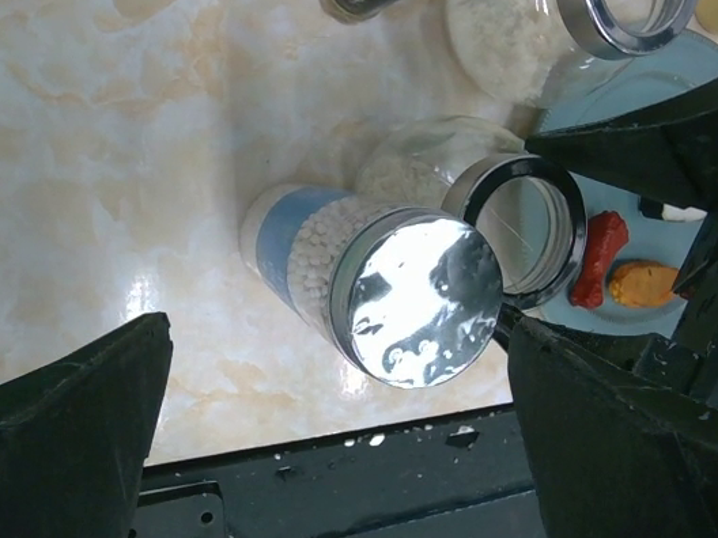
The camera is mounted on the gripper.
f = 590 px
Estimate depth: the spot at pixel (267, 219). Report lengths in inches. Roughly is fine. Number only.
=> 11
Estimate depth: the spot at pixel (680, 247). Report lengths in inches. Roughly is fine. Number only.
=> 17
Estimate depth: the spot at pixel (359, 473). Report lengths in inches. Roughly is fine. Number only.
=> 14
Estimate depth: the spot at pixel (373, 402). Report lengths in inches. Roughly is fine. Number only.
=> 14
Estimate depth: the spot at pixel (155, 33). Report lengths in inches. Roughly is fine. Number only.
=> 11
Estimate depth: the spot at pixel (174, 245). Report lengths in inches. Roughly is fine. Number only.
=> 12
